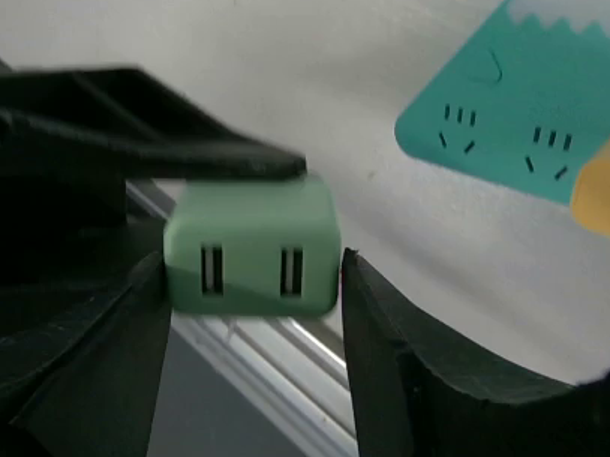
Q1. Tell me how far into the scene the spot at (147, 188) sits, measured from the camera. A rough figure will do.
A1. Roughly 48 cm from the viewpoint.

Q2. What's the straight distance from the spot at (319, 441) over to the spot at (119, 429)? A rough figure will do.
A2. Best guess: 35 cm.

Q3. For my depth test, please say which of the spot at (119, 429) and the spot at (319, 441) is the farther object.
A3. The spot at (319, 441) sits farther back.

